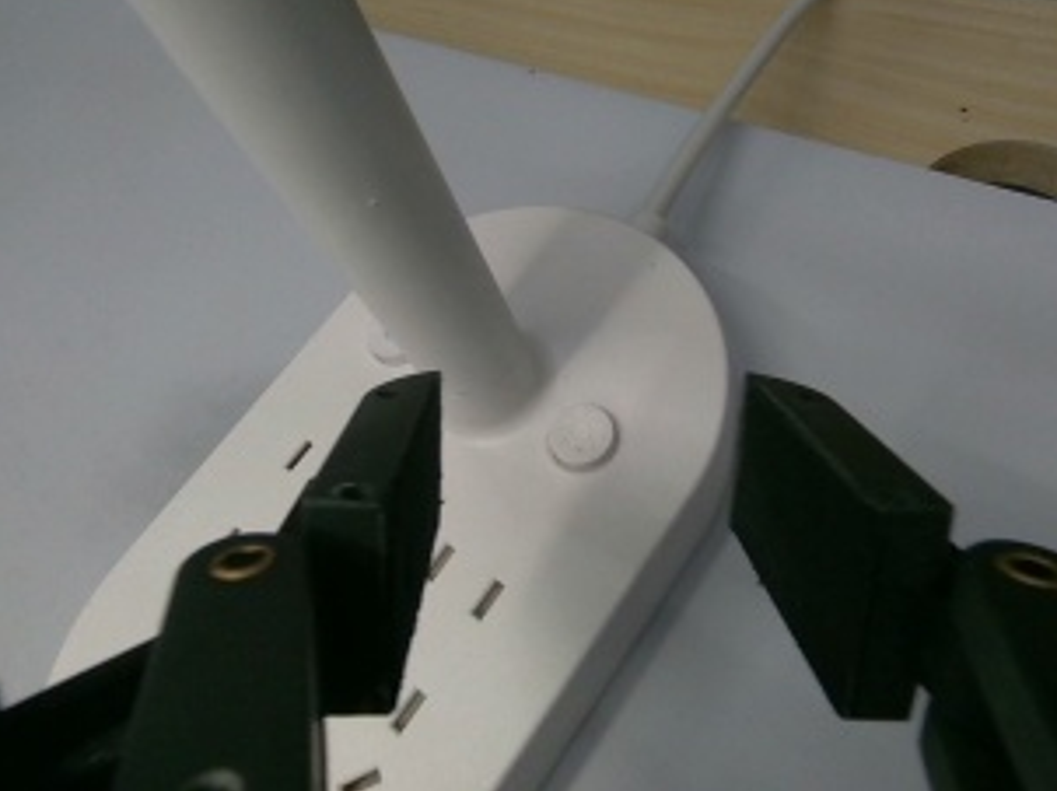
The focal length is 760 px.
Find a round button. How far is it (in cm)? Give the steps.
Location: (579, 432)
Endpoints: (568, 468), (599, 406)
Span in pixels = √((599 - 568)² + (468 - 406)²) = 69 px
True span ≈ 1.4 cm
Depth = focal length · true span / span in pixels = 760 · 1.4 / 69 = 15.4 cm
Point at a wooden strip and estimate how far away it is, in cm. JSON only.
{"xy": [890, 75], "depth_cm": 23.8}
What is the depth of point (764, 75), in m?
0.253
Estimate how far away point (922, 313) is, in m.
0.176
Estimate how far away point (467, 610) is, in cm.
14.2
